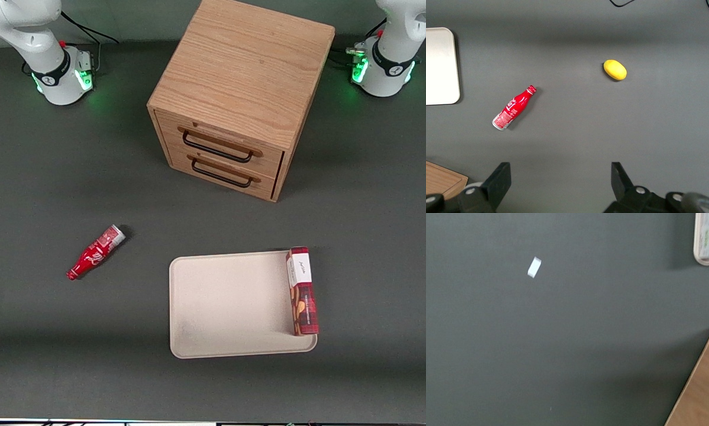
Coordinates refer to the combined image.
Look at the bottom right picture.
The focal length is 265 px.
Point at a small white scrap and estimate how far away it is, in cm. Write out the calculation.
Position in the image: (534, 267)
Opposite edges: (529, 276), (538, 258)
Size in the image = √((538 − 529)² + (276 − 258)²) = 20 px
Actual size ≈ 4.5 cm
Depth = focal length × actual size / size in the image = 265 × 4.5 / 20 = 59.6 cm
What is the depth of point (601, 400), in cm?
68.5
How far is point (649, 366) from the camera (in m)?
0.66
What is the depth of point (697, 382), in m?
0.61
